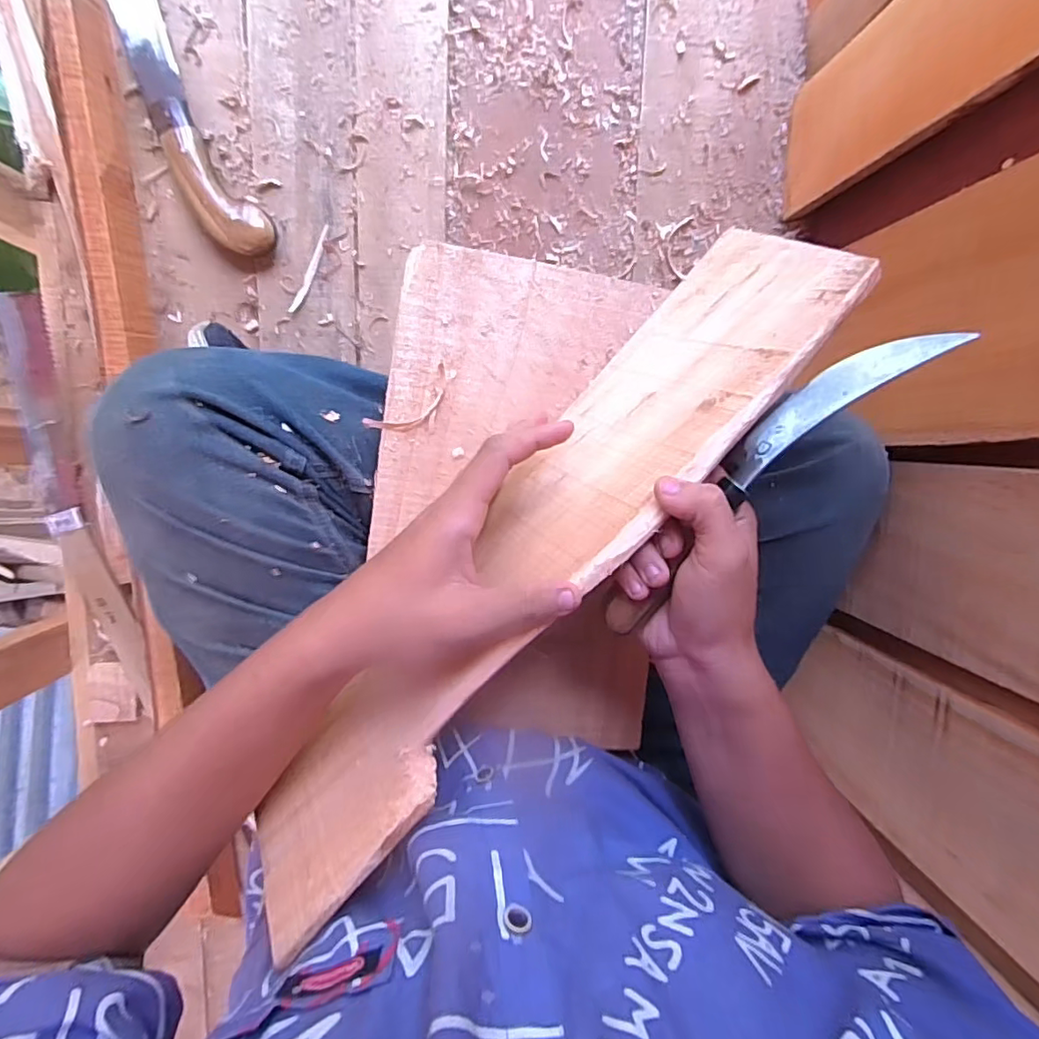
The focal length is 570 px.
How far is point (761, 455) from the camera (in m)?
0.276
